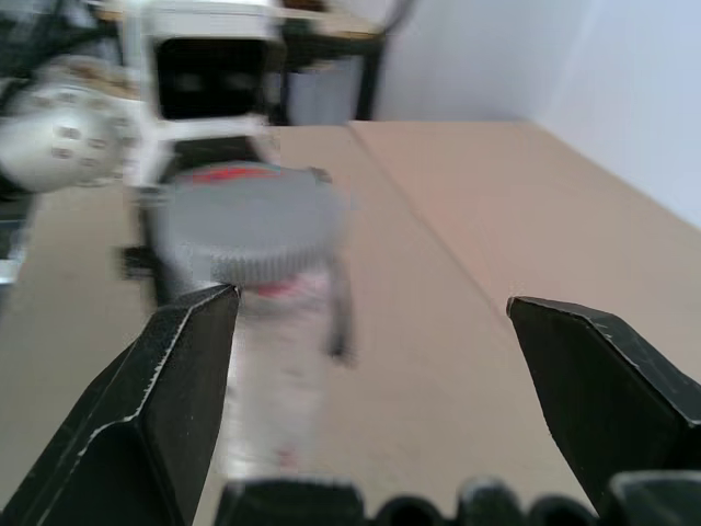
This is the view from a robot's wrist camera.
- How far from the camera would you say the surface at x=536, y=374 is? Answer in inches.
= 3.6
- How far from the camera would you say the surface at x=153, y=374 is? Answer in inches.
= 2.4
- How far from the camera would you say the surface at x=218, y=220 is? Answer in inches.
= 4.3
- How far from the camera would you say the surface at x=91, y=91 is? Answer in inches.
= 8.5
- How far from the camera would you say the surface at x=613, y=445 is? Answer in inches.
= 2.7
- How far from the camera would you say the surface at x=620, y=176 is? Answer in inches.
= 27.4
